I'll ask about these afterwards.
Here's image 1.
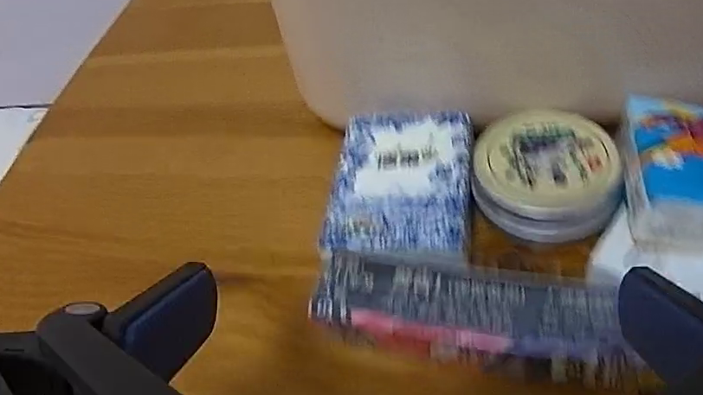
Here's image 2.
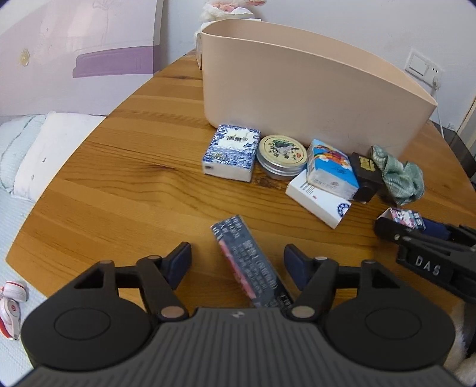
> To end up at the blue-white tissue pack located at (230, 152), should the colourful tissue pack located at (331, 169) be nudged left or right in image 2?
left
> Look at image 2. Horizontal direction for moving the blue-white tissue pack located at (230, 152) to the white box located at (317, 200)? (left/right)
right
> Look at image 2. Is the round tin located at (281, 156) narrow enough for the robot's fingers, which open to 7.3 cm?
Yes
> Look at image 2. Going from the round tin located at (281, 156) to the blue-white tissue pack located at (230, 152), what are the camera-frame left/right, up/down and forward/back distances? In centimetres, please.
left by 5, up by 0 and back by 1
